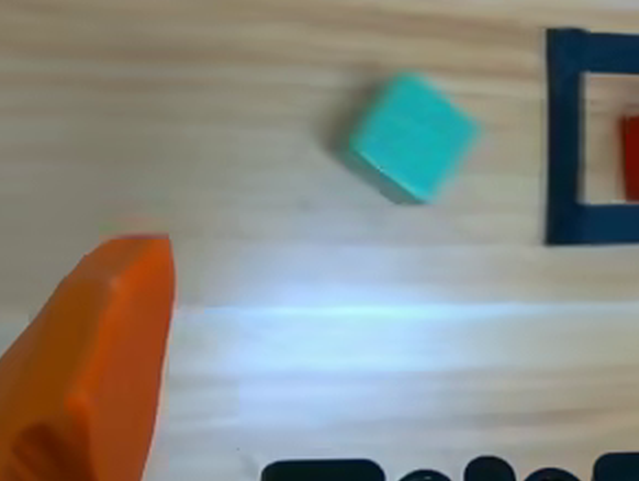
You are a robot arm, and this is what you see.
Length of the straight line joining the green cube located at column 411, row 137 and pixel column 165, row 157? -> Just about 10.4 cm.
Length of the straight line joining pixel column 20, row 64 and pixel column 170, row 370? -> Just about 14.0 cm.
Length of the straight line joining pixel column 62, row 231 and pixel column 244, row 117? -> Just about 8.9 cm.
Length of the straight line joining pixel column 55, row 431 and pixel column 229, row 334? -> Just about 28.1 cm.
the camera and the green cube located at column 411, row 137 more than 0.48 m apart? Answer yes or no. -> No.
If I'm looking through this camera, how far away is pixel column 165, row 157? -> Close to 36.9 cm.
